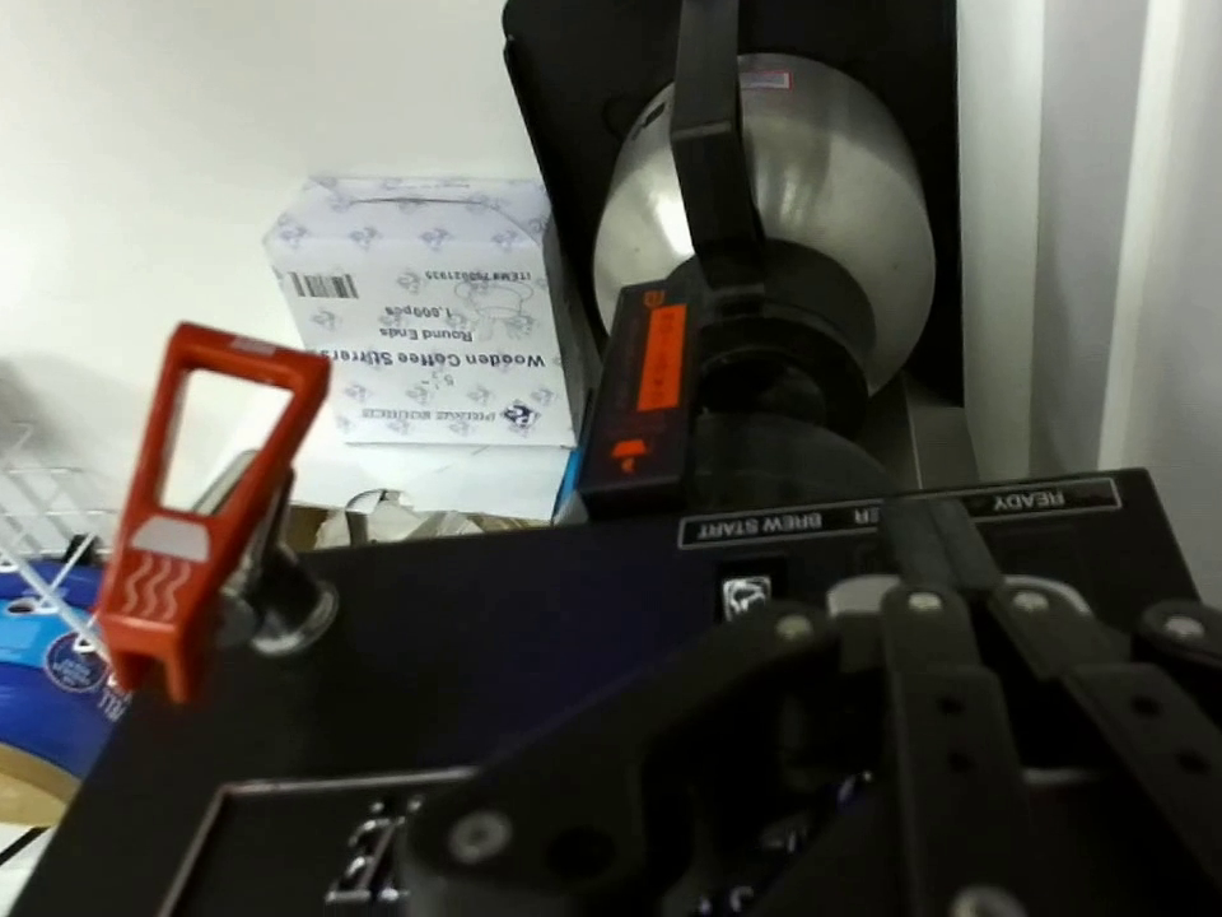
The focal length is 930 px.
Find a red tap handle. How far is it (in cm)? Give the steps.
Location: (180, 549)
Edges: (163, 667), (255, 338)
Apparent size = √((255 - 163)² + (667 - 338)²) = 342 px
Physical size ≈ 6.0 cm
Distance from the camera = focal length · physical size / apparent size = 930 · 6.0 / 342 = 16.3 cm
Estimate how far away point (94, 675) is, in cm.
70.9
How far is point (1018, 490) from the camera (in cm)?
19.7
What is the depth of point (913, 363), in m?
0.562
